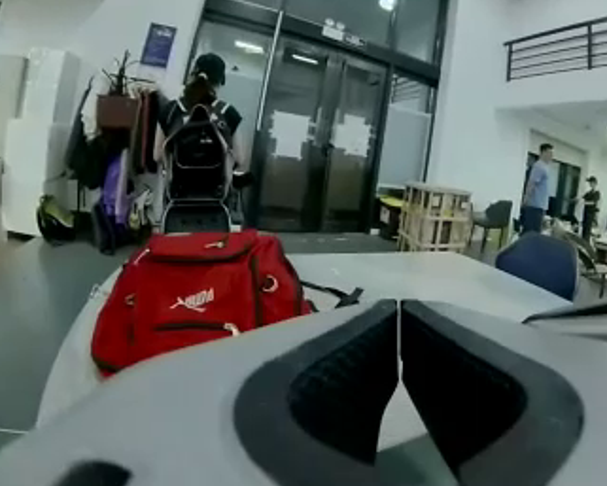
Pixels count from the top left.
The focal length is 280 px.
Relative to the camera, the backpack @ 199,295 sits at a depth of 0.6 metres.
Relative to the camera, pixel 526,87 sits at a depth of 3.0 metres.
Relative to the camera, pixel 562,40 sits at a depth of 2.3 metres.
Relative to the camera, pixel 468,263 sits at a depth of 0.9 metres.
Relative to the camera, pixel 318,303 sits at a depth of 0.7 metres.
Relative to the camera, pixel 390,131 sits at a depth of 3.7 metres.
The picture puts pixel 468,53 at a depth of 3.2 metres.
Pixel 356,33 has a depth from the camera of 3.1 metres.
